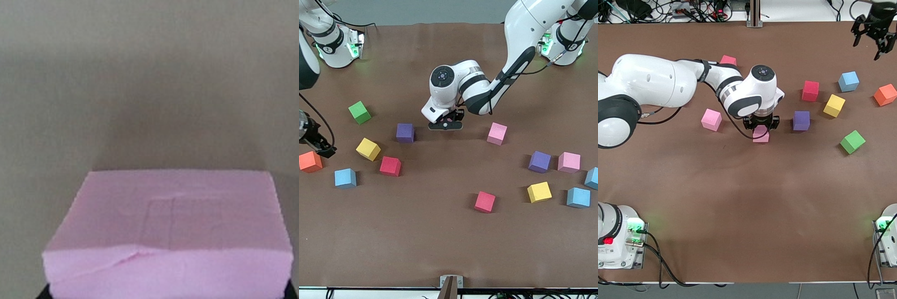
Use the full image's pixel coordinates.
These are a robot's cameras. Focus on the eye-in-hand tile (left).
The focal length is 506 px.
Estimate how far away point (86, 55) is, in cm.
16.7
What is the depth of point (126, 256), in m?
0.12
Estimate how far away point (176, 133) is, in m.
0.17
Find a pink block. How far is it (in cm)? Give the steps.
Location: (168, 241)
Opposite edges: (52, 293), (282, 293)
Apparent span = 282 - 52 = 230 px
Actual span ≈ 5.8 cm
Depth = focal length × actual span / apparent span = 506 × 5.8 / 230 = 12.8 cm
